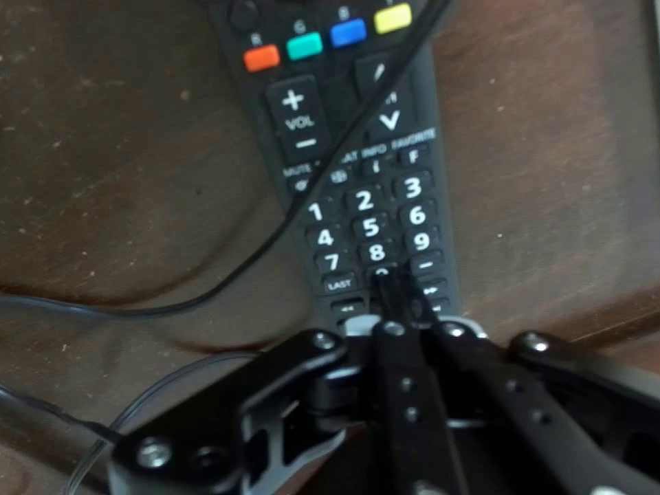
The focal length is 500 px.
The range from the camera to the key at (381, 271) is 166 millimeters.
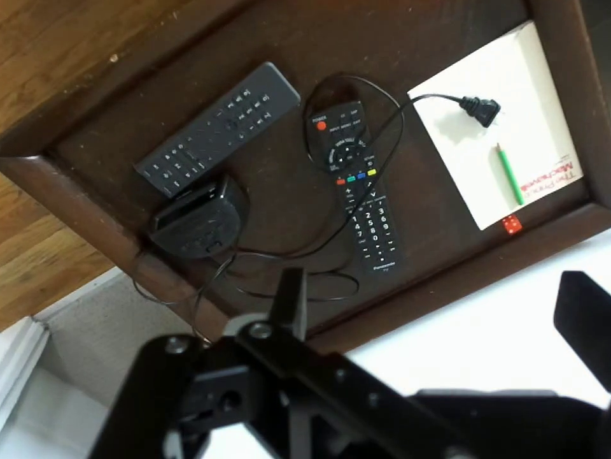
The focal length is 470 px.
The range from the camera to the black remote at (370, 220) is 489 millimeters.
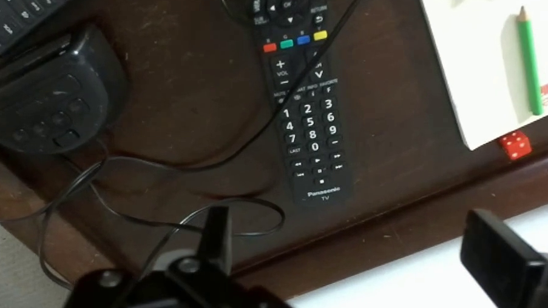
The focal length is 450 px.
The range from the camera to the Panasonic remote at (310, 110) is 306 millimeters.
